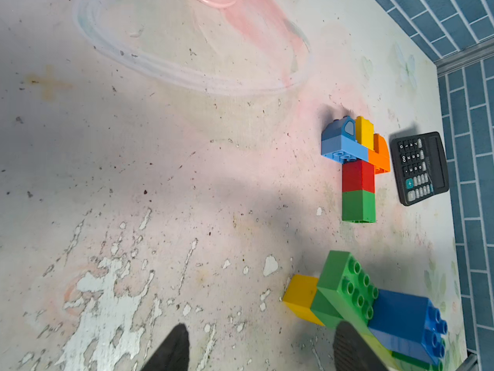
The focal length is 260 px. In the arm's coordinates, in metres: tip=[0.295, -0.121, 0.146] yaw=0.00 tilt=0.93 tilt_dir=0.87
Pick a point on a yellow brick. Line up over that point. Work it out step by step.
Yellow brick: pixel (303, 285)
Spot straight below the gripper: (145, 279)
Offset right in the image: about 0.155 m
Offset up in the image: about -0.020 m
Image right, in the arm's axes = (cos(yaw), sin(yaw)) = (cos(0.00), sin(0.00)) = (1.000, 0.000)
Image up, in the arm's axes = (-sin(yaw), cos(yaw)) = (0.000, 1.000)
Move = offset right * image right + offset up * image up = 0.155 * (1.000, 0.000) + (-0.020) * (0.000, 1.000) = (0.155, -0.020) m
Goal = tip + move = (0.295, -0.121) + (0.155, -0.020) = (0.450, -0.141) m
Length of the move = sqrt(0.155^2 + (-0.020)^2) = 0.156 m
Lined up already (within 0.02 m)? 0.156 >= 0.02, so no
